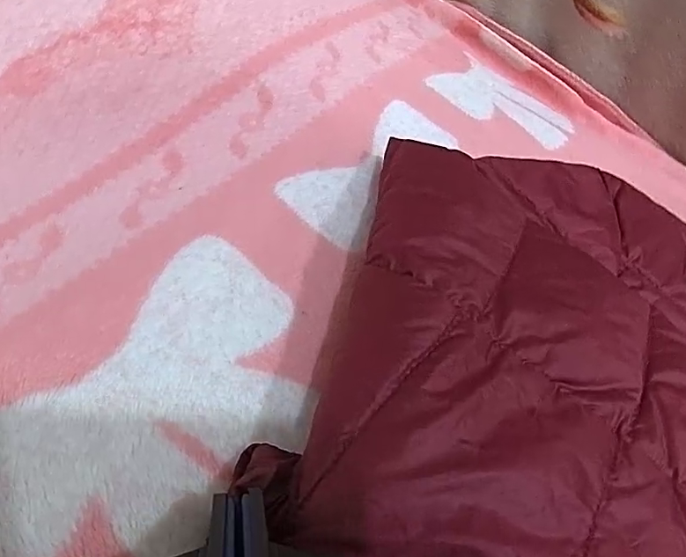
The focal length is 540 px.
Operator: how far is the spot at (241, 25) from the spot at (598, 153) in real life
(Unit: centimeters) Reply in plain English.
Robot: roughly 23.0 cm
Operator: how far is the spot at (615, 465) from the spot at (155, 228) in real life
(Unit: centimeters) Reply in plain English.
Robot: roughly 15.9 cm
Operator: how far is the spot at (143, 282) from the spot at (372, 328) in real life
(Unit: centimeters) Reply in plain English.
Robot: roughly 6.8 cm
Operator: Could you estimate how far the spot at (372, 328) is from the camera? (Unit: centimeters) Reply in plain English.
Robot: The camera is 14.3 cm from the spot at (372, 328).
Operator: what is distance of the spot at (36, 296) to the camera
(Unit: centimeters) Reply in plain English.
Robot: I'd say 13.9 cm.
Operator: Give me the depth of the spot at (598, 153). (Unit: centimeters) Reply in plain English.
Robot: Its depth is about 32.5 cm.
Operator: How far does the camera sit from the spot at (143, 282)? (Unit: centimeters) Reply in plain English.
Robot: Depth: 15.3 cm.
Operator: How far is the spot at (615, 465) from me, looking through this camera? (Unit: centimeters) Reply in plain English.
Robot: Approximately 13.5 cm.
